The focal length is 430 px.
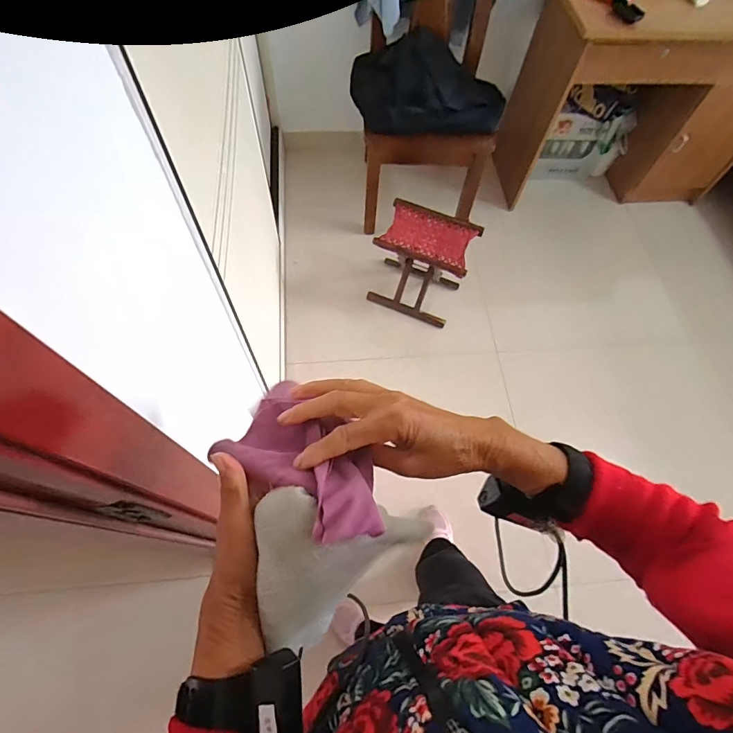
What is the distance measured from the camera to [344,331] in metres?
1.713

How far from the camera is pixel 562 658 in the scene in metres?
0.235

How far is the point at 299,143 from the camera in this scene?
6.248 feet

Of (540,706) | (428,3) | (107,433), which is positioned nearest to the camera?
(540,706)

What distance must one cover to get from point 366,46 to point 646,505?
5.814 ft

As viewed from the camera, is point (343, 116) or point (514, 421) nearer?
point (514, 421)

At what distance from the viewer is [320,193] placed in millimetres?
1996

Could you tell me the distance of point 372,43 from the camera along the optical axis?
60.26 inches

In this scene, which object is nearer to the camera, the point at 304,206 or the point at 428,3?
the point at 428,3

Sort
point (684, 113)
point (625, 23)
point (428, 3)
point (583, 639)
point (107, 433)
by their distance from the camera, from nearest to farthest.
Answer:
point (583, 639) → point (107, 433) → point (625, 23) → point (428, 3) → point (684, 113)

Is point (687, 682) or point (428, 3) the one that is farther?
point (428, 3)

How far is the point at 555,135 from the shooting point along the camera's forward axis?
5.945 feet

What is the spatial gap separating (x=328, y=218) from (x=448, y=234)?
833 mm

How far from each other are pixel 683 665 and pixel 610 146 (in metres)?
2.238

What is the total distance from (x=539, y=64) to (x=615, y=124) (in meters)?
0.448

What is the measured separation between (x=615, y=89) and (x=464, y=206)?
0.671 meters

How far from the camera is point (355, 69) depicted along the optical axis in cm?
155.9

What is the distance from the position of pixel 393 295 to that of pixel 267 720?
1436 millimetres

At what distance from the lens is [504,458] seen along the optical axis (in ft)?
1.081

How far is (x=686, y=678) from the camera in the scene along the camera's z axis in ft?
0.623

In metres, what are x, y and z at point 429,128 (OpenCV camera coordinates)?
(0.213, -0.808, 1.443)

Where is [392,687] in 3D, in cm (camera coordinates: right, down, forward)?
(1.6, 19.5, 25.8)

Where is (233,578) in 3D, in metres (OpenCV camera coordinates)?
(-0.101, 0.161, 0.324)
